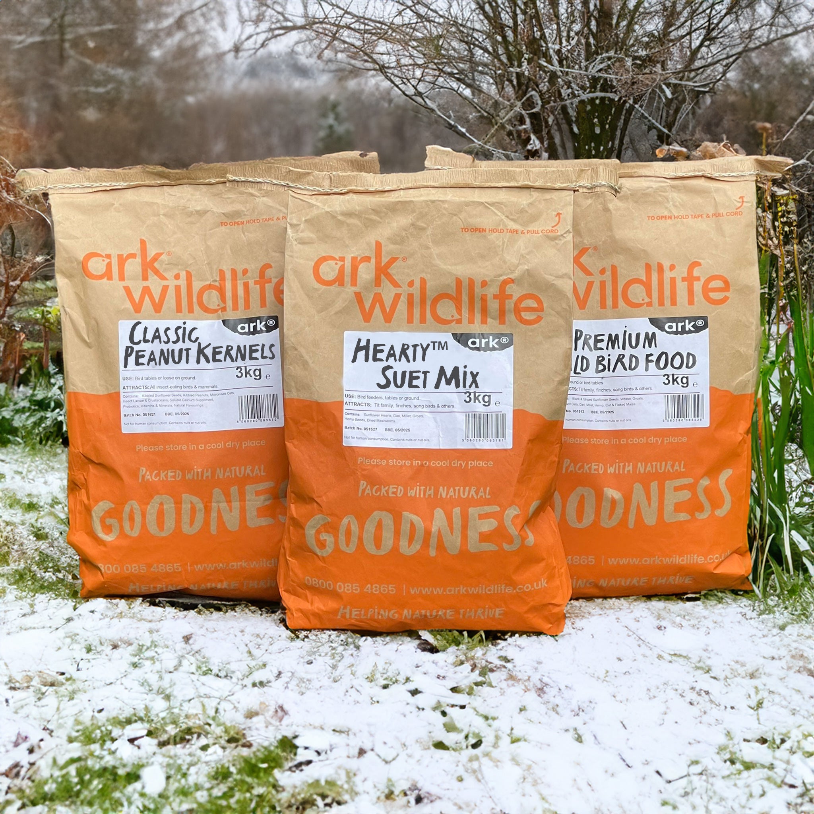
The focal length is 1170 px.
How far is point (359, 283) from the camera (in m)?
0.897
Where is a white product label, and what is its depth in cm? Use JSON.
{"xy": [427, 391], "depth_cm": 89.9}
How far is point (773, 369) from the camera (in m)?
1.041
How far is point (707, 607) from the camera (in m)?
0.969
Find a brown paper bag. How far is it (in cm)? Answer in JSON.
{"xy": [427, 396], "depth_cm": 89.9}
